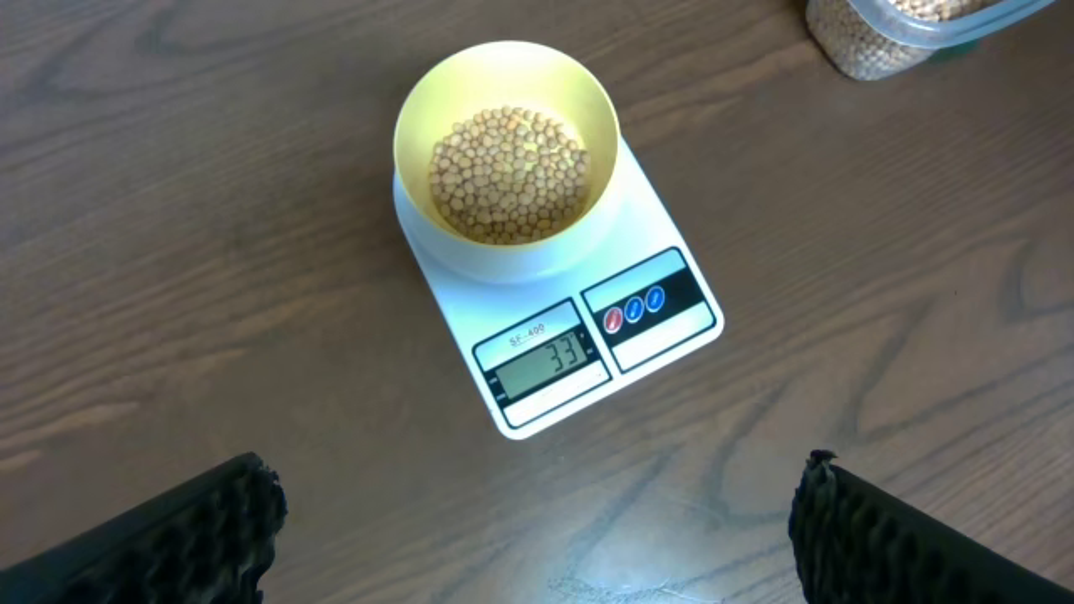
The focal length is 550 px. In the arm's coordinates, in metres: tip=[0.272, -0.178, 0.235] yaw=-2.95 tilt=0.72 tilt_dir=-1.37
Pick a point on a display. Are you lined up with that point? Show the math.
Display: pixel (541, 363)
Going straight down, the gripper lands at: (540, 462)
Offset right in the image ≈ -0.001 m
Offset up in the image ≈ 0.057 m
Image right, in the arm's axes = (cos(yaw), sin(yaw)) = (cos(-2.95), sin(-2.95)) = (-0.982, -0.190)
Image up, in the arm's axes = (-sin(yaw), cos(yaw)) = (0.190, -0.982)
Move = offset right × image right + offset up × image up = -0.001 × (-0.982, -0.190) + 0.057 × (0.190, -0.982) = (0.012, -0.056) m
Target = tip + move = (0.272, -0.178) + (0.012, -0.056) = (0.284, -0.234) m
Distance to move = √(0.012² + (-0.056)²) = 0.057 m
Lined up (within 0.02 m)? 0.057 ≥ 0.02, so no
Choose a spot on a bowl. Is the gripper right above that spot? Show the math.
Bowl: pixel (509, 171)
Going straight down, the gripper lands at: (540, 462)
Offset right in the image ≈ -0.020 m
Offset up in the image ≈ 0.163 m
Image right, in the arm's axes = (cos(yaw), sin(yaw)) = (cos(-2.95), sin(-2.95)) = (-0.982, -0.190)
Image up, in the arm's axes = (-sin(yaw), cos(yaw)) = (0.190, -0.982)
Move = offset right × image right + offset up × image up = -0.020 × (-0.982, -0.190) + 0.163 × (0.190, -0.982) = (0.051, -0.156) m
Target = tip + move = (0.272, -0.178) + (0.051, -0.156) = (0.323, -0.334) m
Distance to move = √(0.051² + (-0.156)²) = 0.164 m
Lined up (within 0.02 m)? 0.164 ≥ 0.02, so no
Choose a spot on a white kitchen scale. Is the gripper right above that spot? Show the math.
White kitchen scale: pixel (457, 302)
Going straight down, the gripper lands at: (540, 462)
Offset right in the image ≈ -0.051 m
Offset up in the image ≈ 0.091 m
Image right, in the arm's axes = (cos(yaw), sin(yaw)) = (cos(-2.95), sin(-2.95)) = (-0.982, -0.190)
Image up, in the arm's axes = (-sin(yaw), cos(yaw)) = (0.190, -0.982)
Move = offset right × image right + offset up × image up = -0.051 × (-0.982, -0.190) + 0.091 × (0.190, -0.982) = (0.067, -0.080) m
Target = tip + move = (0.272, -0.178) + (0.067, -0.080) = (0.339, -0.258) m
Distance to move = √(0.067² + (-0.080)²) = 0.104 m
Lined up (within 0.02 m)? 0.104 ≥ 0.02, so no
